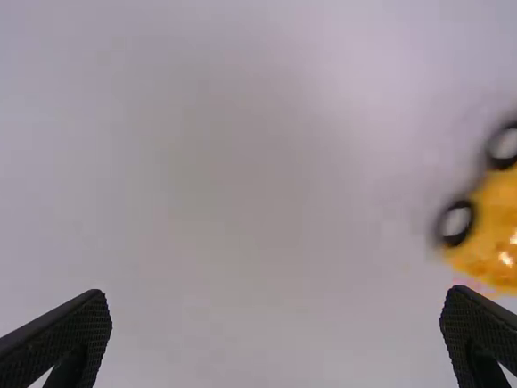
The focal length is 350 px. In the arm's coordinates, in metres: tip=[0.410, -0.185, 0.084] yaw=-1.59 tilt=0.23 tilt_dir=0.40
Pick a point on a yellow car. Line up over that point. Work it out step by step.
Yellow car: pixel (504, 223)
Spot straight below the gripper: (294, 195)
Offset right in the picture ≈ 0.109 m
Offset up in the picture ≈ -0.009 m
Picture right, in the arm's axes = (cos(yaw), sin(yaw)) = (cos(-1.59), sin(-1.59)) = (-0.019, -1.000)
Picture up, in the arm's axes = (-sin(yaw), cos(yaw)) = (1.000, -0.019)
Move = offset right × picture right + offset up × picture up = 0.109 × (-0.019, -1.000) + (-0.009) × (1.000, -0.019) = (-0.011, -0.109) m
Target = tip + move = (0.410, -0.185) + (-0.011, -0.109) = (0.399, -0.294) m
Length of the move = √((-0.011)² + (-0.109)²) = 0.110 m
Lined up already (within 0.02 m)? 0.110 ≥ 0.02, so no
